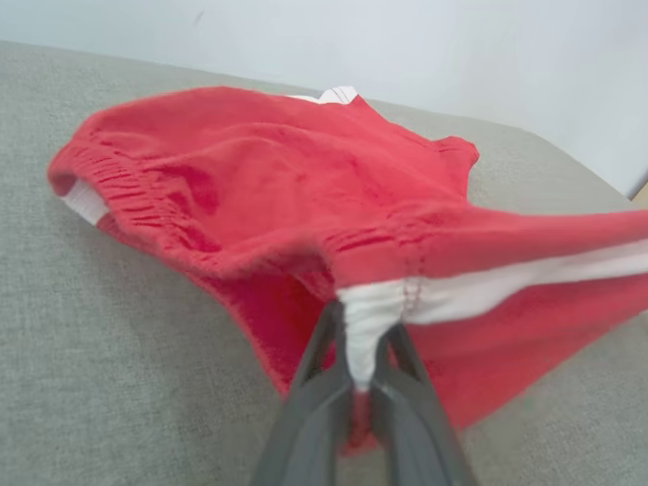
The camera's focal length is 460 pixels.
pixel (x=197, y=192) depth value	20.4 cm
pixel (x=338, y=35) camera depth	66.4 cm
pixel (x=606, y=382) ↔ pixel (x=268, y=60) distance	56.0 cm
